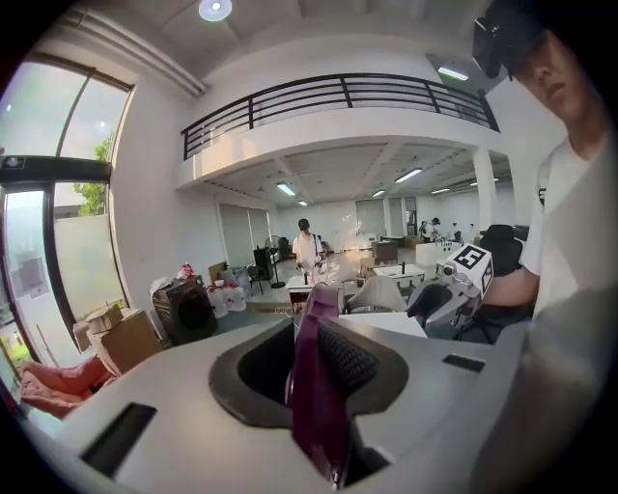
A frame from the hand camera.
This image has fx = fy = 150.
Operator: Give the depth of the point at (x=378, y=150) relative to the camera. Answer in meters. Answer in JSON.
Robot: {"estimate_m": 2.32}
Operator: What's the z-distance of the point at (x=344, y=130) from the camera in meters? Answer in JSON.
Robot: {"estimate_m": 1.54}
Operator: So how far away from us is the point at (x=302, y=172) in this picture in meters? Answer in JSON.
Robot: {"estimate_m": 3.21}
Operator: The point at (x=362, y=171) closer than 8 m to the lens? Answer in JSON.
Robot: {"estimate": true}
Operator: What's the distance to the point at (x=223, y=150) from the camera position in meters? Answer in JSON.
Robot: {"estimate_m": 1.81}
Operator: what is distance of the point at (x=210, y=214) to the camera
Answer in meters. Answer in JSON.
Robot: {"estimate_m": 3.04}
